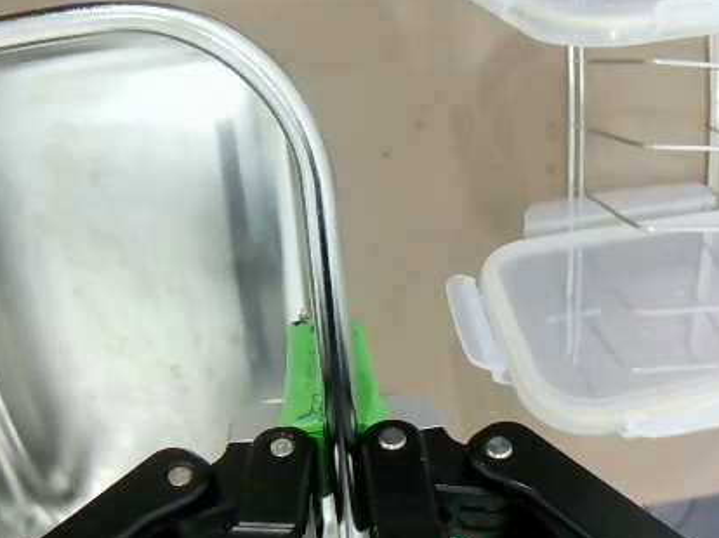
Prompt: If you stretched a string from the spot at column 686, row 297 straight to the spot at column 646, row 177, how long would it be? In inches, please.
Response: 3.5

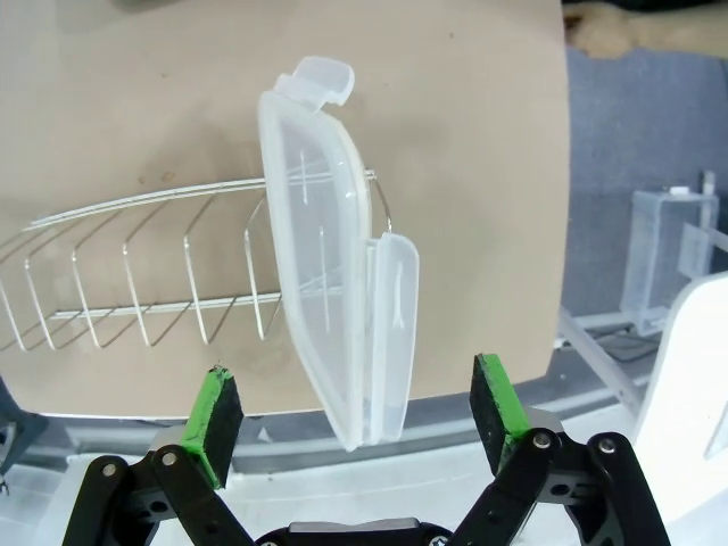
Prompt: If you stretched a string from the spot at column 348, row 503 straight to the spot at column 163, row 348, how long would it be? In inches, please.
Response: 48.4

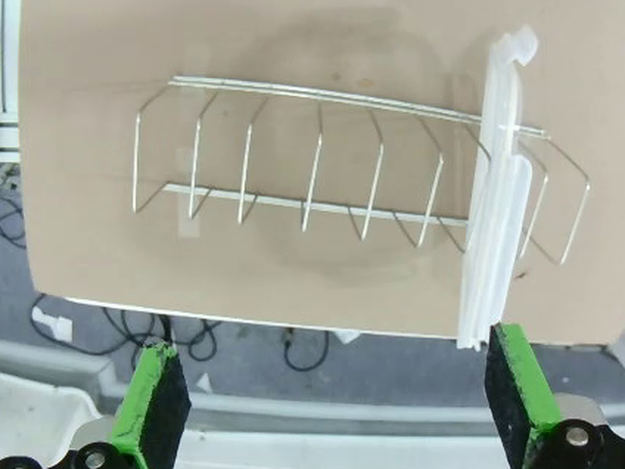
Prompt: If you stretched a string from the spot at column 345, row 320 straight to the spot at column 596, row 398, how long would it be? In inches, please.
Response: 65.9

